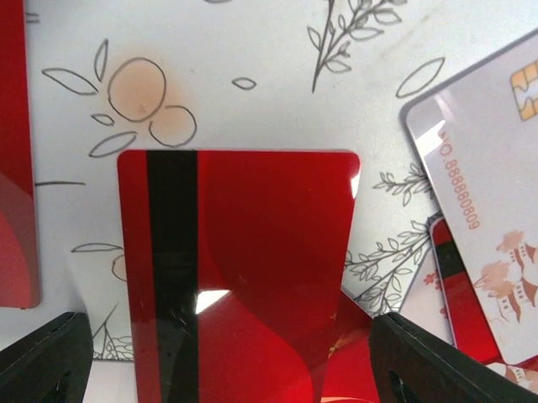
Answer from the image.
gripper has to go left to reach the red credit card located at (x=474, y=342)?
Nope
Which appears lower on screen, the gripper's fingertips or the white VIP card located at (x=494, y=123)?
The gripper's fingertips
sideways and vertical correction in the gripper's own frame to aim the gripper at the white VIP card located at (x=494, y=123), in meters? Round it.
Right by 0.06 m and up by 0.05 m
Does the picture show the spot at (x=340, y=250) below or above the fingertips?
Above
